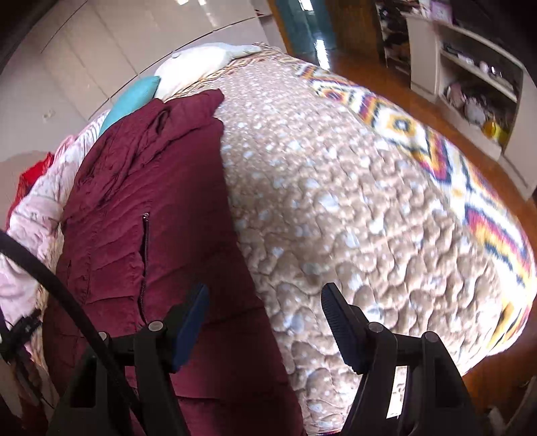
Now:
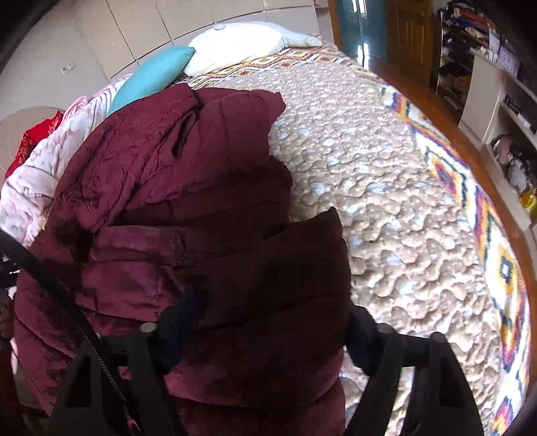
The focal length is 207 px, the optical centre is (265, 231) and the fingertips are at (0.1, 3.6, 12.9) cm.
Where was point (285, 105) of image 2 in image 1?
[225, 99]
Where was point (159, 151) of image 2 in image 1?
[147, 133]
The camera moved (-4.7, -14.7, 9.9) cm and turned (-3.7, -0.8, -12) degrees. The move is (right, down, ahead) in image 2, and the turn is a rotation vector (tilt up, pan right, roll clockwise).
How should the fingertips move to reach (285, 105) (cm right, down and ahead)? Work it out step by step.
In image 1: (225, 99)
Lens distortion: too large to triangulate
Estimated depth ≈ 25.5 cm
Right of the camera ≈ 3.0 cm
Down from the camera ≈ -18.1 cm
From the fingertips = (right, down, depth) - fingertips = (3.0, -18.1, 25.5) - (0.1, 3.6, 12.9) = (2.9, -21.7, 12.6) cm
Between the fingers? no
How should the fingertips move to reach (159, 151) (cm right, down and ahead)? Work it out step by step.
In image 1: (147, 133)
Lens distortion: too large to triangulate
Estimated depth ≈ 18.2 cm
Right of the camera ≈ -10.9 cm
Down from the camera ≈ -8.3 cm
From the fingertips = (right, down, depth) - fingertips = (-10.9, -8.3, 18.2) - (0.1, 3.6, 12.9) = (-11.0, -11.9, 5.3) cm
Between the fingers? no
